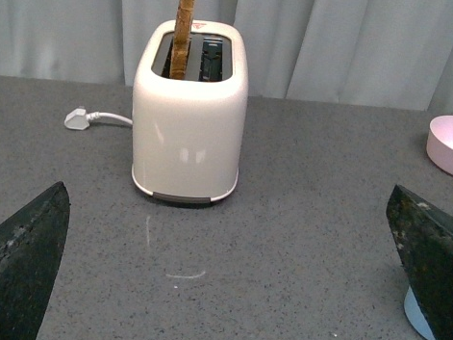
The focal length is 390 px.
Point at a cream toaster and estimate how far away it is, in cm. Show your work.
Pixel: (189, 132)
Edges: (132, 110), (244, 112)
Apparent size = √((244 − 132)² + (112 − 110)²) = 112 px
Real size ≈ 12.2 cm
Distance = focal length × real size / apparent size = 390 × 12.2 / 112 = 42.5 cm
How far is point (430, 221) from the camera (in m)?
0.083
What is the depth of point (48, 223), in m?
0.086
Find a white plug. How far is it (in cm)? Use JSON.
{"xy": [79, 120], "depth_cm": 60.0}
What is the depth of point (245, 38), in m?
0.657
